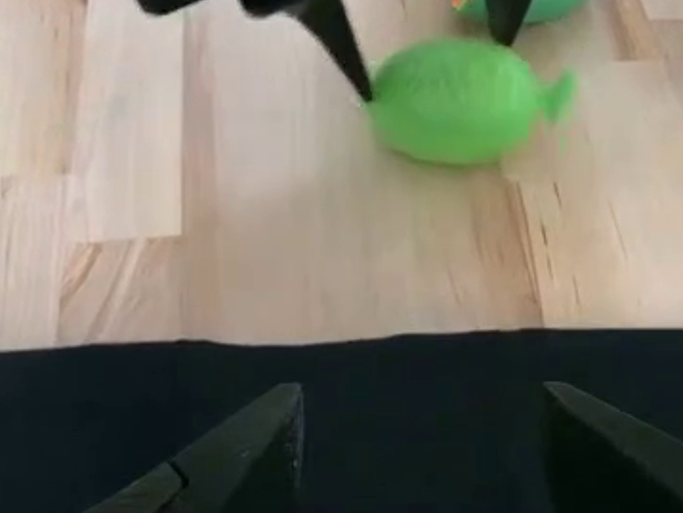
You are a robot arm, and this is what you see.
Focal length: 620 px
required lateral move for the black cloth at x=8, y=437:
left
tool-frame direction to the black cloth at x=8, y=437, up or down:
down
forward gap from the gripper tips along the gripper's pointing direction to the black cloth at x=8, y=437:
7 centimeters
